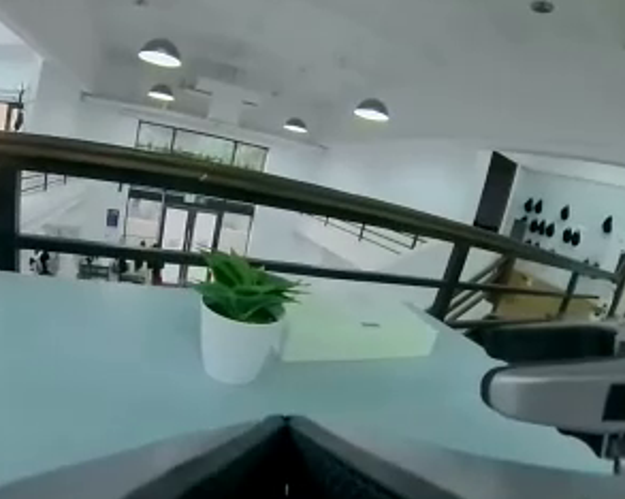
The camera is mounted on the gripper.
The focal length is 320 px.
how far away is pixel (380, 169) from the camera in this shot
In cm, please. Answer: ~633.0 cm
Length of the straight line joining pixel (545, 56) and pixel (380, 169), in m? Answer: ~3.505 m
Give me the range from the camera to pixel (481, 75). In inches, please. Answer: ~163.7 in
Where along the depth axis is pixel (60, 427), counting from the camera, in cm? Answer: ~22.7 cm
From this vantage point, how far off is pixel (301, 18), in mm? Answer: ~4108 mm
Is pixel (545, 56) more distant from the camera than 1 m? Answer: Yes
